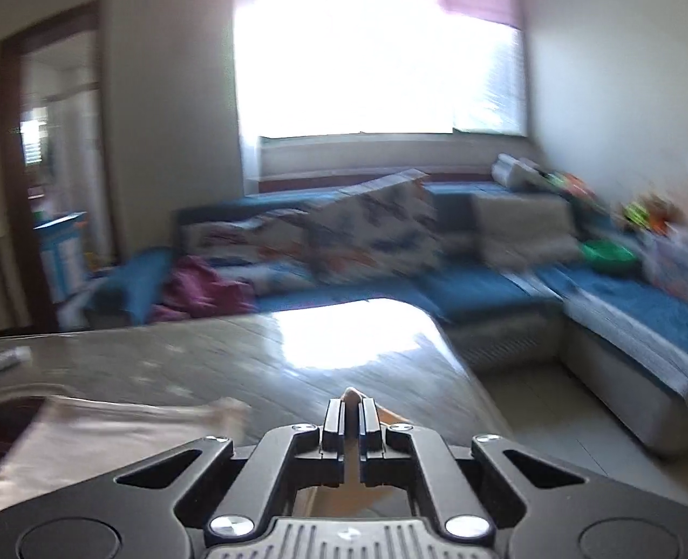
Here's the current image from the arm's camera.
between the garment at [96, 435] and the blue corner sofa at [484, 284] which is further from camera
blue corner sofa
What's the camera's distance to the surface at [388, 109]? Measure in metres.
2.71
Which is closer to where the photo was taken from, the surface at [238, 148] or the surface at [551, 527]?
surface at [551, 527]
Tell me which of the surface at [79, 227] and the surface at [517, 333] sits nearer to the lens.
surface at [517, 333]
Report the depth value at the surface at [189, 204]. Measure in metres.
2.03
What's the camera depth reading for the surface at [208, 556]? Measure in metres.
0.04
how far the surface at [517, 333] from the garment at [96, 435]
Measure in metres.
1.52
